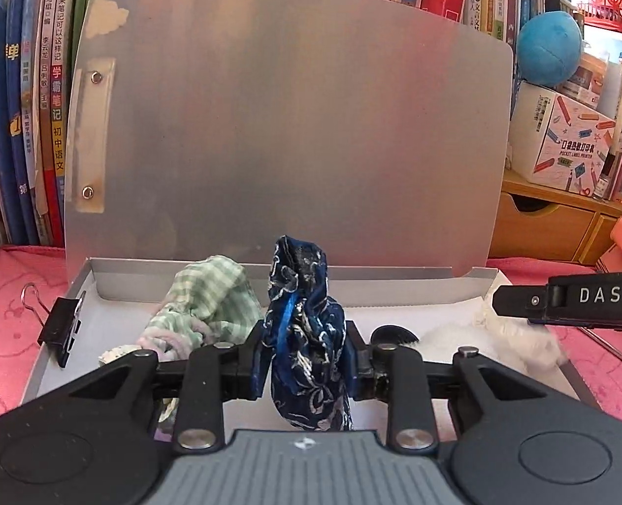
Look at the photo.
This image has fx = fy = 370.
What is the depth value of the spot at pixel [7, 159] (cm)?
The spot at pixel [7, 159] sits about 19.6 cm away.

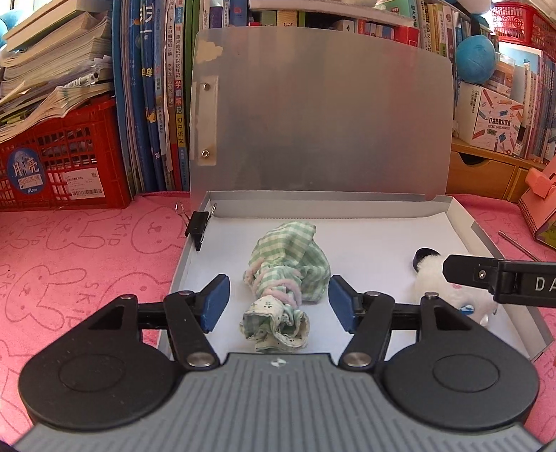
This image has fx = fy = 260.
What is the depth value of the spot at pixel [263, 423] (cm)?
The spot at pixel [263, 423] sits about 4.1 cm away.

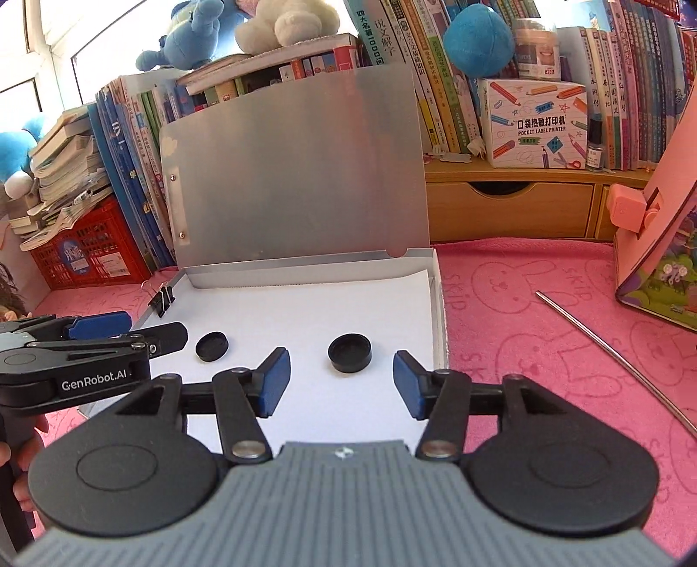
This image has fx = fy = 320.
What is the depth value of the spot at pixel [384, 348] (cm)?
The spot at pixel [384, 348] sits about 25.4 cm away.

